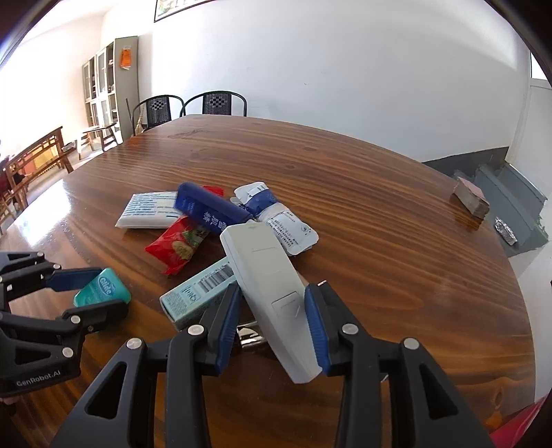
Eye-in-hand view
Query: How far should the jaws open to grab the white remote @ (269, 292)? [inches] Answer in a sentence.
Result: The real-world width of the white remote @ (269, 292) is close to 1.3 inches.
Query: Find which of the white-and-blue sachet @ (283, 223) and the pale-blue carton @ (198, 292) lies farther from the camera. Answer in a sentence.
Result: When the white-and-blue sachet @ (283, 223) and the pale-blue carton @ (198, 292) are compared by camera distance, the farther is the white-and-blue sachet.
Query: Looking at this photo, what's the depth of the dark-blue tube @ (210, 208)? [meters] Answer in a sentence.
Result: The camera is separated from the dark-blue tube @ (210, 208) by 0.161 meters.
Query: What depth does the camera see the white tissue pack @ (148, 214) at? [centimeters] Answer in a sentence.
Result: From where the picture was taken, the white tissue pack @ (148, 214) is about 19.3 centimeters away.
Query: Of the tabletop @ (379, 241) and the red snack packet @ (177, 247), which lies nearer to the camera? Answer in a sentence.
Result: When the tabletop @ (379, 241) and the red snack packet @ (177, 247) are compared by distance to the camera, the closer is the red snack packet.
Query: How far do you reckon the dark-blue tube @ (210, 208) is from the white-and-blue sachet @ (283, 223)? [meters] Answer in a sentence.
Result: The Euclidean distance from the dark-blue tube @ (210, 208) to the white-and-blue sachet @ (283, 223) measures 0.062 meters.
